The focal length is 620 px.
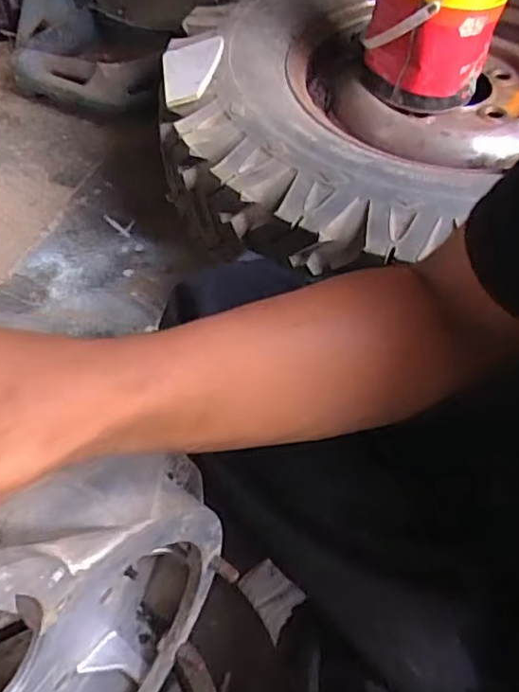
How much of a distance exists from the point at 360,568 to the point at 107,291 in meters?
0.523

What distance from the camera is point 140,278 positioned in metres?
0.851

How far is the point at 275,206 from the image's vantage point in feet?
2.118

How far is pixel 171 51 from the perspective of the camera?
2.562ft

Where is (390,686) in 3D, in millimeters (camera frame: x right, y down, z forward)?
(92, 239, 445)

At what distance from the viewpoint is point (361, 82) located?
767 mm

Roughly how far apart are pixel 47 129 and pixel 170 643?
922 millimetres

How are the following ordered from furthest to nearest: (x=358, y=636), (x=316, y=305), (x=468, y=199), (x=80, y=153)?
(x=80, y=153), (x=468, y=199), (x=358, y=636), (x=316, y=305)

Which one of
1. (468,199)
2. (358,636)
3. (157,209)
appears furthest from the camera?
(157,209)

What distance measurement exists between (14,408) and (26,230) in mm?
807

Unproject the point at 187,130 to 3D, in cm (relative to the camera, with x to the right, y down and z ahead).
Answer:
(-8.5, -25.4, 71.3)

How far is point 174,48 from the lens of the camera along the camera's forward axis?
797 mm

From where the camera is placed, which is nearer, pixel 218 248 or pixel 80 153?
pixel 218 248

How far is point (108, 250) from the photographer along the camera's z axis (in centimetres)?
88.5

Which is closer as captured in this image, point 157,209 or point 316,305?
point 316,305

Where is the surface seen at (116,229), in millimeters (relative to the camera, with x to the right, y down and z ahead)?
(-212, -174, 911)

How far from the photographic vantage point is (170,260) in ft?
2.894

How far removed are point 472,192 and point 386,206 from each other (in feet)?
0.288

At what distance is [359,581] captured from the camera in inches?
18.51

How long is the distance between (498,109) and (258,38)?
332 millimetres

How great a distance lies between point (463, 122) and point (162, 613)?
642mm

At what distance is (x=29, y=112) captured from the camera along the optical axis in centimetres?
110.8

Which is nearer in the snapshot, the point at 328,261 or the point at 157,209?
the point at 328,261
